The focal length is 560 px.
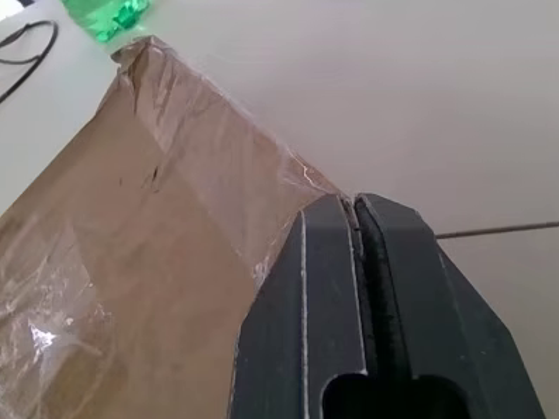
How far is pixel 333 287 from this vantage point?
6.8 cm

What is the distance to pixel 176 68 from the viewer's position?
183 millimetres

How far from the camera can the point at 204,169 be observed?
0.473 ft

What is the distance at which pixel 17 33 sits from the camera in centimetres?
62.8

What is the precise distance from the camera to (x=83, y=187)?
199mm

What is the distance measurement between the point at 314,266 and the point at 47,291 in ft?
0.440

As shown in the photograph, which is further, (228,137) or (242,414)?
(228,137)

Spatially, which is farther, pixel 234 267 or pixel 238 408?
pixel 234 267

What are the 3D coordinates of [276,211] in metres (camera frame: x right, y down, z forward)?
(0.000, 0.000, 0.114)

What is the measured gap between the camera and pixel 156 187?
0.529 ft

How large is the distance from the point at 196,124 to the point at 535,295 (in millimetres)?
108

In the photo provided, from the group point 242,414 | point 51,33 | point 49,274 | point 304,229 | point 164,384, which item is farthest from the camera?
point 51,33

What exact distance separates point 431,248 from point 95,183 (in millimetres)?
147

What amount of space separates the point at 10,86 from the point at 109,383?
48.9cm

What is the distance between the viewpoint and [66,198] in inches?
8.02

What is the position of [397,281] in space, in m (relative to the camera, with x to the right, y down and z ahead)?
(0.015, 0.009, 0.069)

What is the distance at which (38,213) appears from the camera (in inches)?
8.45

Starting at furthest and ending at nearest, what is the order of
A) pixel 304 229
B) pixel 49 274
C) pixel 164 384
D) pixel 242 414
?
pixel 49 274 > pixel 164 384 > pixel 304 229 > pixel 242 414

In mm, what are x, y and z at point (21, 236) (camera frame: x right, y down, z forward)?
(-100, 11, 214)

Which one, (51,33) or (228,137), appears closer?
(228,137)

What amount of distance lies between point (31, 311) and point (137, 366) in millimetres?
64

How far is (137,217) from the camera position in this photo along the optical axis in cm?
16.2
